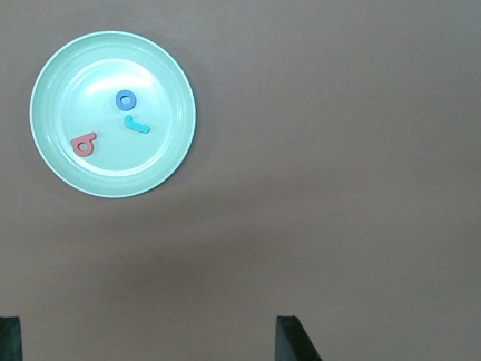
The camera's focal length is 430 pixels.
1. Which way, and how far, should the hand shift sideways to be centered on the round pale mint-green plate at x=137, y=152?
left by 4.0 cm
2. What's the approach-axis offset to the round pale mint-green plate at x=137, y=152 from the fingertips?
37.9 cm
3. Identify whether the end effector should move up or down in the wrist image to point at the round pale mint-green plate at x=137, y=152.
up
